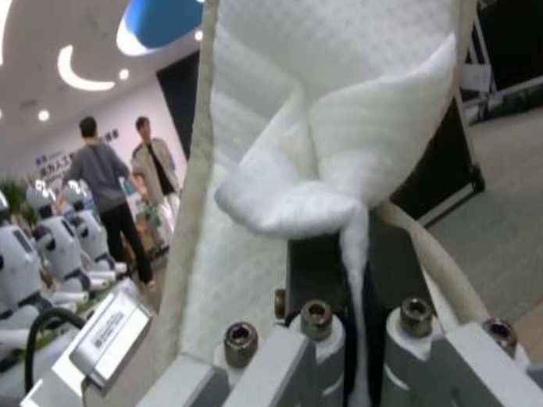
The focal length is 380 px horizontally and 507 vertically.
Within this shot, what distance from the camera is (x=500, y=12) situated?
217.3 cm

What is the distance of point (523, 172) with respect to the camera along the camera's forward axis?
1.439 m

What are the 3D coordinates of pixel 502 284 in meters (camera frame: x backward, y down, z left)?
(-0.899, 0.156, -0.592)

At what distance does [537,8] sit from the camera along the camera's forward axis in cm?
196.4

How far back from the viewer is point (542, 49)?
6.556 ft

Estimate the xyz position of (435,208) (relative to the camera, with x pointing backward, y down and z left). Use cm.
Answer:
(-150.7, 1.7, -68.6)

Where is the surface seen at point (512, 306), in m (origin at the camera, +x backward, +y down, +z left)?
(-0.807, 0.179, -0.558)

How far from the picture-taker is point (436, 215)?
4.930 ft

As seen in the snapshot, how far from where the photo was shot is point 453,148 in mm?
1530

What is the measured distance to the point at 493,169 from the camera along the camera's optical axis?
5.417 ft

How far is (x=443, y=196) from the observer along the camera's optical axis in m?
1.520

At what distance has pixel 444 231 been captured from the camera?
1.378 m
